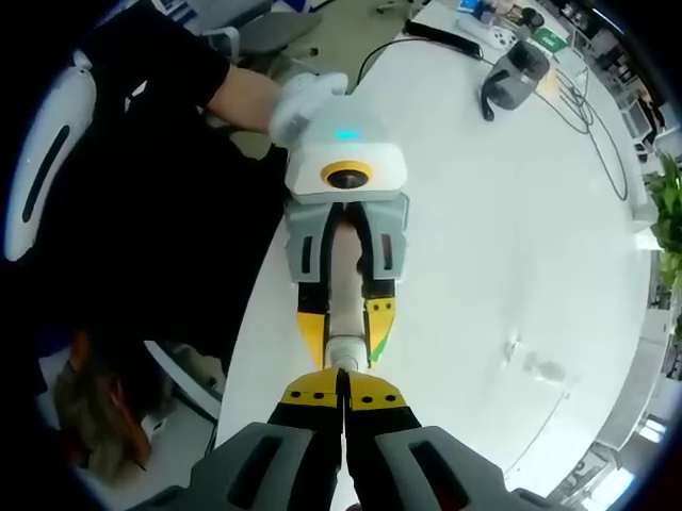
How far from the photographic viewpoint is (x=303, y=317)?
0.16 metres

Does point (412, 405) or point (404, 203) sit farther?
point (412, 405)

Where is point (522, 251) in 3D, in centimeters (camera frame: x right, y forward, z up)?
(23.1, 24.2, 1.5)

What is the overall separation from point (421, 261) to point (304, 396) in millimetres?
195

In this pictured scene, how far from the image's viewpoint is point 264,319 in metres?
0.23

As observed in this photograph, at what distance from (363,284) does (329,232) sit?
4.7 cm

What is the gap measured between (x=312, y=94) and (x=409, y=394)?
0.983 feet

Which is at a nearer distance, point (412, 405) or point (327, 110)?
point (327, 110)

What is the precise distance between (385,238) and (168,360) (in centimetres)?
49.4

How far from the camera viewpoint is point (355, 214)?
176mm

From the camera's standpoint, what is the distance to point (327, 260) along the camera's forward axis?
0.17 m

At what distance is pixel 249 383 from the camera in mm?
231

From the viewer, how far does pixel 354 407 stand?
0.07m

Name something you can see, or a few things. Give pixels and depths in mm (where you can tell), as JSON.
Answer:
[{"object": "table", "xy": [501, 245], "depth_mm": 242}, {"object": "plant", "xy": [670, 208]}, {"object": "bottle", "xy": [343, 279], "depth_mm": 238}]

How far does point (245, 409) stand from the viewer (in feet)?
0.75

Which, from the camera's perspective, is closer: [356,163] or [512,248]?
[356,163]

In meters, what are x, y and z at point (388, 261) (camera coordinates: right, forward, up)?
(0.027, 0.162, 0.001)

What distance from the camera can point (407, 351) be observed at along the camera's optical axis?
0.24 meters
